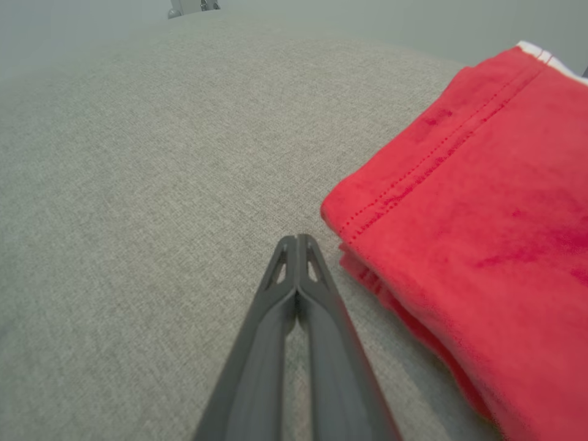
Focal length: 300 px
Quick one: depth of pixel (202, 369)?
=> Somewhere near 11.6 cm.
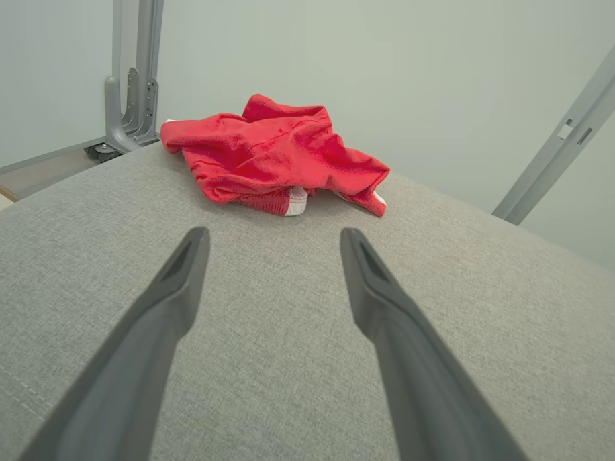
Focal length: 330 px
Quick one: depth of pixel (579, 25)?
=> Somewhere near 57.0 cm.
